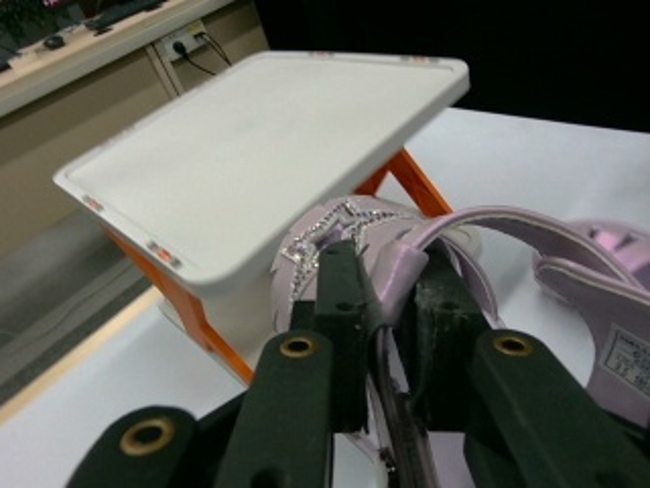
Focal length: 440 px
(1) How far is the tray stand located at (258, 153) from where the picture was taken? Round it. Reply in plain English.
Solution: Depth: 0.30 m.
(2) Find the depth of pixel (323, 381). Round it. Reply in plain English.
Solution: It's roughly 0.06 m from the lens.
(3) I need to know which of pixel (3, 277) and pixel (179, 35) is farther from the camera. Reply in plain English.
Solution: The farther one is pixel (3, 277).
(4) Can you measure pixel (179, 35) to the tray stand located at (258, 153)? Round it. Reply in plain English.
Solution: I get 1.48 m.
